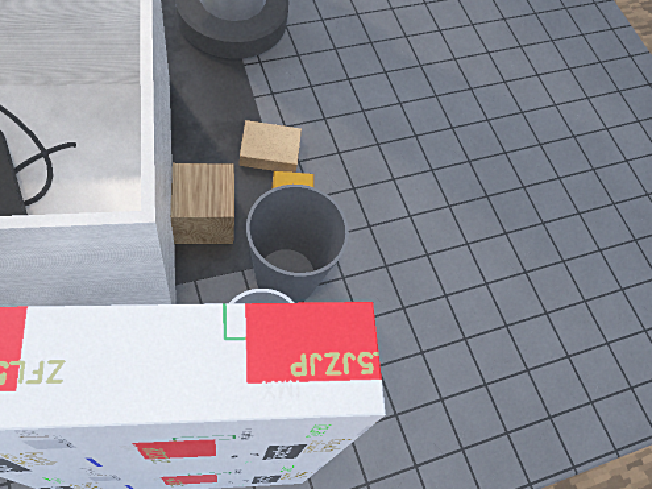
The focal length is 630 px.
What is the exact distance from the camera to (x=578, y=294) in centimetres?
67.8

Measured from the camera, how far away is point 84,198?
63.6cm

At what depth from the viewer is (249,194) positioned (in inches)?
26.38

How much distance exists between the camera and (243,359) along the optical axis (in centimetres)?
27.4

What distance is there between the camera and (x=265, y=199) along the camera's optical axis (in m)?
0.554

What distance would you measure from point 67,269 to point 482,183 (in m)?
0.464

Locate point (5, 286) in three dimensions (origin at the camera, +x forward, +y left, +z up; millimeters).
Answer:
(458, 235, -31)

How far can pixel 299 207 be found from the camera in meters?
0.584

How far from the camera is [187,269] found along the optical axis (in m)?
0.622

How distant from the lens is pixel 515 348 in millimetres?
640

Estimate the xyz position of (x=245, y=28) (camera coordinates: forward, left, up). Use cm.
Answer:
(72.4, 9.2, 24.7)

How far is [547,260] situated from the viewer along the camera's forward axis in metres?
0.691

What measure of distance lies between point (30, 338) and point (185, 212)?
0.327 m

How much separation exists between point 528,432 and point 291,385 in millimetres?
408

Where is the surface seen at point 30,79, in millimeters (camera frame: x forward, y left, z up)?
(678, 320, 179)
